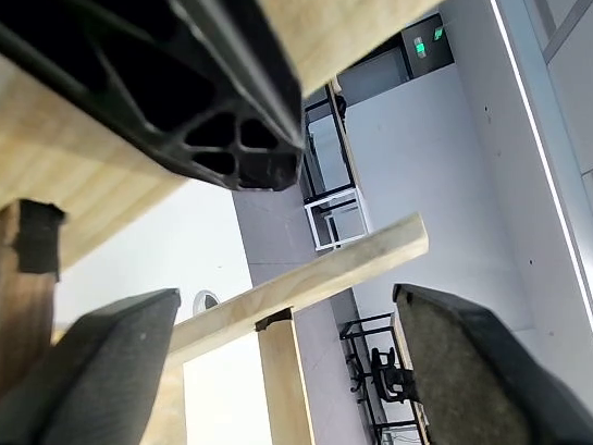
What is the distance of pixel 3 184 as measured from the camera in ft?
0.25

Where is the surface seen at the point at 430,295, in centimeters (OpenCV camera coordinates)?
(3.5, 1.9, 8.4)

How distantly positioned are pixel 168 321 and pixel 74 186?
0.133ft

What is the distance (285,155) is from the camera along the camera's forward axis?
0.08 metres

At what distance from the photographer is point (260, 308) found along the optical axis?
0.15 metres

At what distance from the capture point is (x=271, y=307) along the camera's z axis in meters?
0.15

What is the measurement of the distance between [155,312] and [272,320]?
8.7cm

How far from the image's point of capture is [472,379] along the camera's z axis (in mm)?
61

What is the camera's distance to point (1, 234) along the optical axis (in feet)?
0.25

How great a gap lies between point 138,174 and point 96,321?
0.04 metres

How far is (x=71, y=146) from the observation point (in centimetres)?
7.3

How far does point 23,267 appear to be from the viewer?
77mm

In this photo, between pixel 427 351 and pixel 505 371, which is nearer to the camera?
pixel 505 371

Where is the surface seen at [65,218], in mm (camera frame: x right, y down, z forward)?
(-61, -1, 88)

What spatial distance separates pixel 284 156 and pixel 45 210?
0.06 meters

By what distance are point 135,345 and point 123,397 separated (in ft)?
0.04

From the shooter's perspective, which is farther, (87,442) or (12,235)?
(12,235)

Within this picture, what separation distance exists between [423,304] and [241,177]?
0.06 m

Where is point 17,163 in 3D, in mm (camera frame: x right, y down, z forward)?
(-61, -13, 74)

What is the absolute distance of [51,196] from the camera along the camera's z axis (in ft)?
0.27

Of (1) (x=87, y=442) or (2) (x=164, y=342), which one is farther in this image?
(2) (x=164, y=342)
